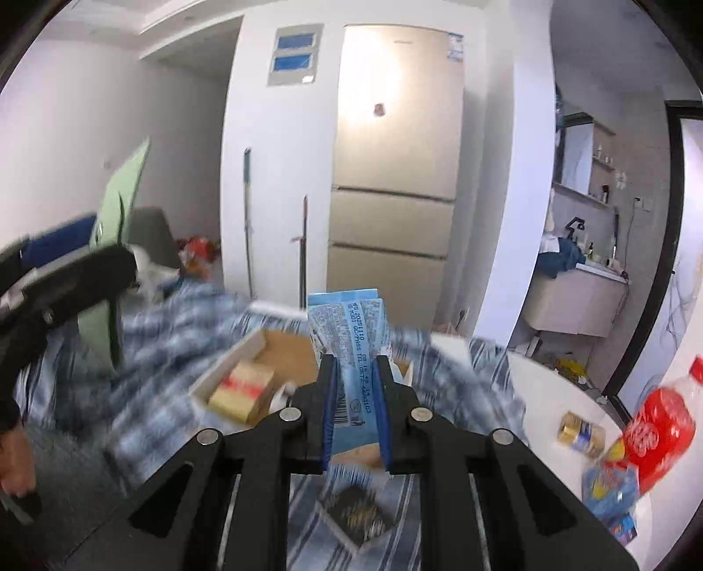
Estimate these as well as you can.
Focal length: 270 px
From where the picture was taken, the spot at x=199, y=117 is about 243 centimeters away.
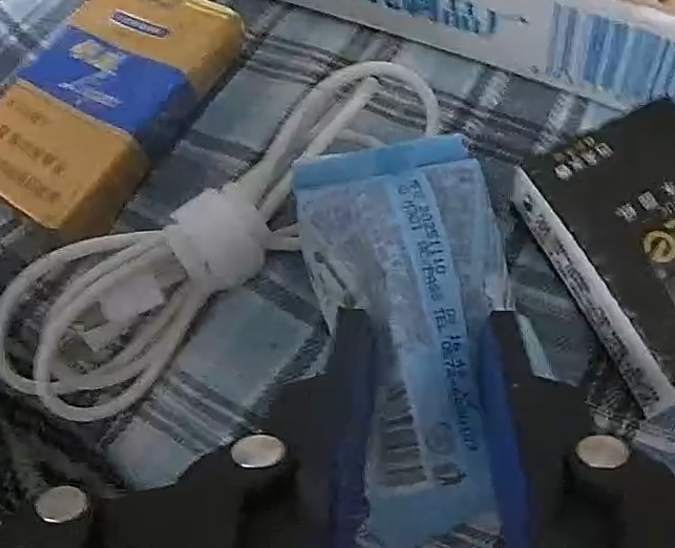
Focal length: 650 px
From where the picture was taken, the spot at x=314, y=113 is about 17 centimeters away.
